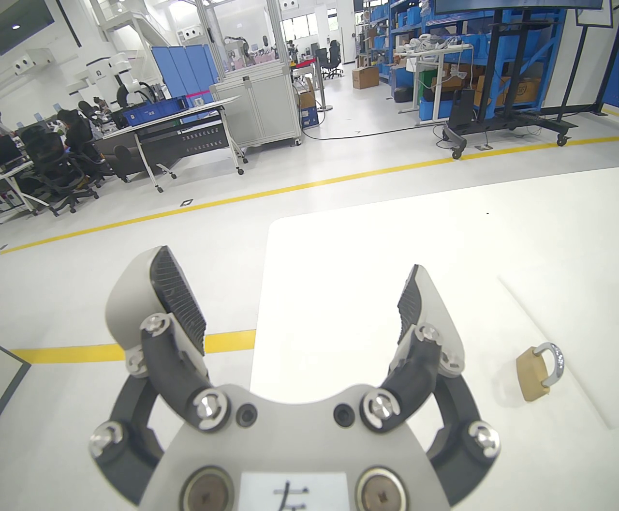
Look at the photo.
The image puts point <177, 150> at a depth of 265cm.
From the camera's viewpoint, the closer of point <63, 140> and point <151, 204> is point <151, 204>.
Comparing how far point <87, 183> and point <385, 188> are from the camera, the nearer is point <385, 188>.
The range from the camera to point <159, 219> is 221cm.
Point <548, 333> sits 25cm from the camera.
